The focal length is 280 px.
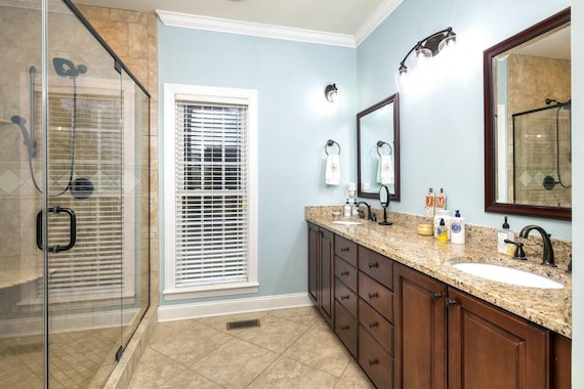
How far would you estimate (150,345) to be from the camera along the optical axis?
2.26 m

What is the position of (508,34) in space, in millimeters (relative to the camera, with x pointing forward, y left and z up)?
(1433, -1103, 818)

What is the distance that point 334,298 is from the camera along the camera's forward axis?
229 cm

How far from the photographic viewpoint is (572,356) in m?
0.65

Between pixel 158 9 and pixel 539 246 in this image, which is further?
pixel 158 9

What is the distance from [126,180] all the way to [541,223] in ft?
8.27

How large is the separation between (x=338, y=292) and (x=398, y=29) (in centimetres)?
219

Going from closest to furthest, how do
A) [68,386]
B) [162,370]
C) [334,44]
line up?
[68,386] → [162,370] → [334,44]

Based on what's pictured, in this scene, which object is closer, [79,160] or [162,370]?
[79,160]

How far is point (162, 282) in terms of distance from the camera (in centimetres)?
266

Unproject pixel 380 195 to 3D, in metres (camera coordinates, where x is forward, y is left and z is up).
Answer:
(2.52, -0.79, 0.00)

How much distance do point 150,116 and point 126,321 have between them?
5.65 feet

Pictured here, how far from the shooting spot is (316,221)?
2689mm

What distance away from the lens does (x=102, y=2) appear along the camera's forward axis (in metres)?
2.44

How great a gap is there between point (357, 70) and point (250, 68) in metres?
1.15

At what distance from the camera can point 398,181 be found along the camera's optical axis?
238 centimetres

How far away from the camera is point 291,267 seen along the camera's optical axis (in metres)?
2.95

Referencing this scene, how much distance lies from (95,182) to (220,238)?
1.27 meters

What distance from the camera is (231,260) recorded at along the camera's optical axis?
283 centimetres

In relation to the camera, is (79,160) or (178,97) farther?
(178,97)

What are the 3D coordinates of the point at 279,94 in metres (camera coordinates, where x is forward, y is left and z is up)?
(2.86, 0.13, 1.02)

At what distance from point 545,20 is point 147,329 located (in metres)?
3.11

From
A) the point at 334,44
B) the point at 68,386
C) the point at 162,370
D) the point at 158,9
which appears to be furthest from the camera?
the point at 334,44
